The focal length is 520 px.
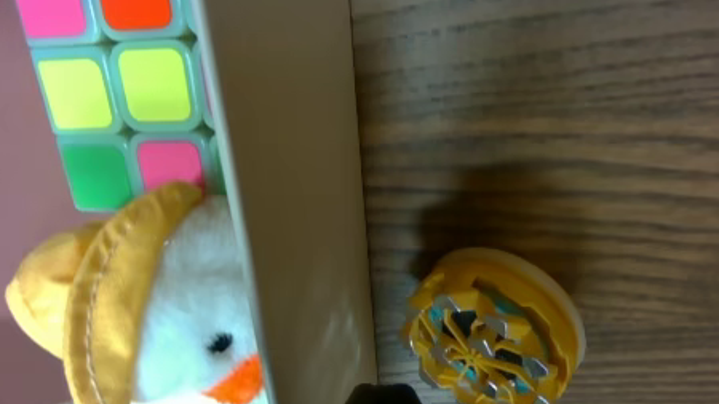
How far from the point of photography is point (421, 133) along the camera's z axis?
0.160 metres

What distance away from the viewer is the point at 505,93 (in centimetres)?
15.2

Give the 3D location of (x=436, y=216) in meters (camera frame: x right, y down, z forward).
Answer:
(0.025, 0.005, 0.169)

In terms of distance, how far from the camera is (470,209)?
0.166 m

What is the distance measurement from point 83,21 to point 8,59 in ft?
0.286

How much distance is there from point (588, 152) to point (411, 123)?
0.054m

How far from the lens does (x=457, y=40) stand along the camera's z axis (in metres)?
0.149

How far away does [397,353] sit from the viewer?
7.47 inches

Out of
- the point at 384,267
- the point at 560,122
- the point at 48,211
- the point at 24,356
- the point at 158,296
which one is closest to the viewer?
the point at 158,296

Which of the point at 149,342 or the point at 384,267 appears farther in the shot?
the point at 384,267

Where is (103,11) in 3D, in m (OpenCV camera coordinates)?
(-0.055, -0.041, 0.114)

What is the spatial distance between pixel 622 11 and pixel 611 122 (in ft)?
0.098

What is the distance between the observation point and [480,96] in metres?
0.153

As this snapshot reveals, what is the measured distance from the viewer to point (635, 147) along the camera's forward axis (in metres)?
0.149

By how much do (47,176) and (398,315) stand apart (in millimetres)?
138

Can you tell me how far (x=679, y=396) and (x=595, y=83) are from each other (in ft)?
0.375

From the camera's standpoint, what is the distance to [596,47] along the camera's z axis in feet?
0.468

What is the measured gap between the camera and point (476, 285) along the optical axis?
0.464 feet

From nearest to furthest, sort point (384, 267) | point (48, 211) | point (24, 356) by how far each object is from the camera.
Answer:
point (384, 267), point (48, 211), point (24, 356)

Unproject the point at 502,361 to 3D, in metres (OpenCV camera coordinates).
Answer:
(0.040, 0.045, 0.143)

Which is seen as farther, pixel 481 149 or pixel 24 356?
pixel 24 356

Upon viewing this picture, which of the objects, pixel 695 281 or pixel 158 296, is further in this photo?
pixel 695 281
